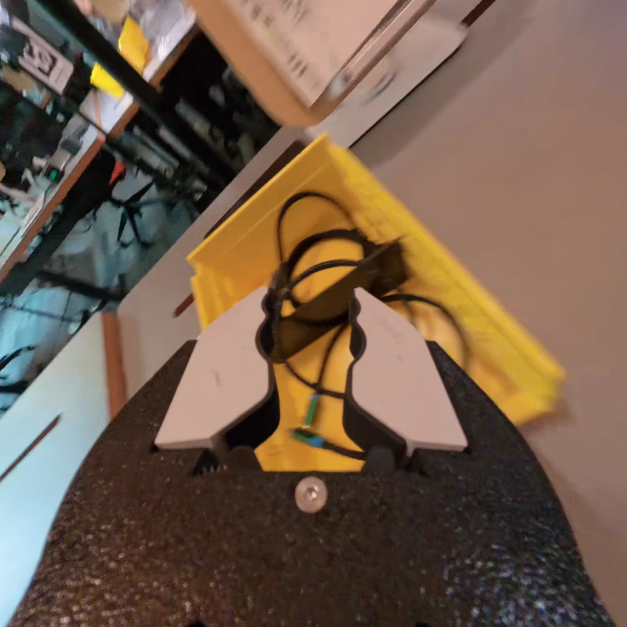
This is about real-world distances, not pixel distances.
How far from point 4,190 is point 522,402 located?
6.513 feet

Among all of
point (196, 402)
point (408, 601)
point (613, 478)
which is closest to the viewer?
point (408, 601)

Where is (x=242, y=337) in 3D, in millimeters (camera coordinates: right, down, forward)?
(-25, 8, 93)

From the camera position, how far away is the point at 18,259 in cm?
141.0

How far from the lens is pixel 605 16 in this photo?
0.269m

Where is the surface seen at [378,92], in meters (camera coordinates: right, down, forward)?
(0.098, -0.328, 0.391)

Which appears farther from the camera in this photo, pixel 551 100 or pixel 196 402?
pixel 551 100

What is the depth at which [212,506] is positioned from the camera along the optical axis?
0.047 metres

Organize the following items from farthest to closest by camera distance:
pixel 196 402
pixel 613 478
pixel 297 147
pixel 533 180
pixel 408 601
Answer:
1. pixel 297 147
2. pixel 533 180
3. pixel 613 478
4. pixel 196 402
5. pixel 408 601

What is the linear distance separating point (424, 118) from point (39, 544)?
2.837ft

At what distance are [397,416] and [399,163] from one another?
0.360m

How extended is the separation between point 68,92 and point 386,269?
98.79 inches

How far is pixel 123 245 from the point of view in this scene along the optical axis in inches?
93.64

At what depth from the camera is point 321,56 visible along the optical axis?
0.268 meters

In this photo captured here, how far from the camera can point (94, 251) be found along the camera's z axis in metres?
2.761

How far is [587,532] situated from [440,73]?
49.5 centimetres

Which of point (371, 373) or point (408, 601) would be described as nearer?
point (408, 601)

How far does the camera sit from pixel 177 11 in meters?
1.185

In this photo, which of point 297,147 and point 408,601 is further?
point 297,147

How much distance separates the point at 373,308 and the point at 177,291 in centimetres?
47.9

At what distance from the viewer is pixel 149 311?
523 millimetres

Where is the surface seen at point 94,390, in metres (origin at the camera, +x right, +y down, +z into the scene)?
(-0.399, 0.141, 0.484)

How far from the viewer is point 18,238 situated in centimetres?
133.1
